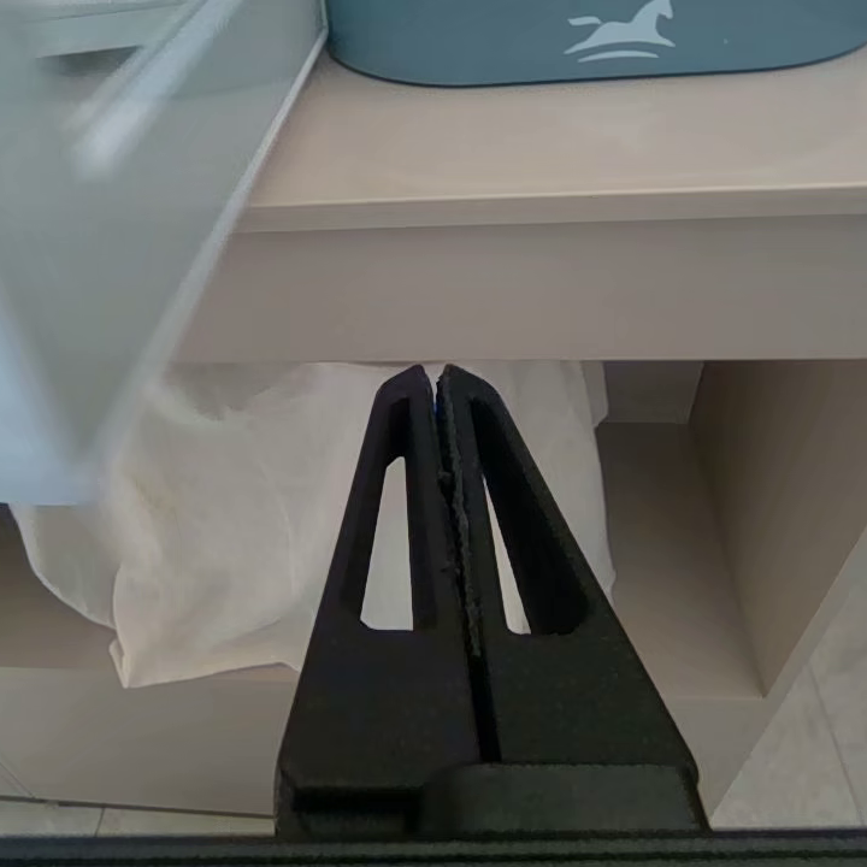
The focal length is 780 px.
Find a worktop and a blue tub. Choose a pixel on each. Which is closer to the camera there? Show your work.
Worktop: at (679, 155), depth ≈ 36.2 cm
Blue tub: at (440, 47), depth ≈ 42.2 cm
Depths: 36.2 < 42.2
Closer: worktop
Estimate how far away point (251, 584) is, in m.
0.707
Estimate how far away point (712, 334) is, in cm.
40.1
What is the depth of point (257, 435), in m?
0.629
